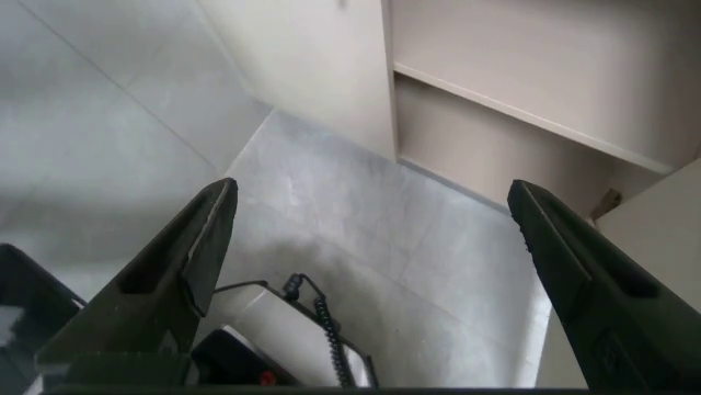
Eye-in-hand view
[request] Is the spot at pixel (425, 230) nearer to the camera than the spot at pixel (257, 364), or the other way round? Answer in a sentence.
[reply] Of the spot at pixel (257, 364) and the spot at pixel (425, 230), the shallower in depth is the spot at pixel (257, 364).
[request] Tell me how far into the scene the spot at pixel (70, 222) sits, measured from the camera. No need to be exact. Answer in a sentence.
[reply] The spot at pixel (70, 222) appears at a camera distance of 27 inches.
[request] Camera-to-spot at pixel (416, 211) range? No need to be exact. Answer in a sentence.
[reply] The z-distance from the camera to the spot at pixel (416, 211) is 35 inches.
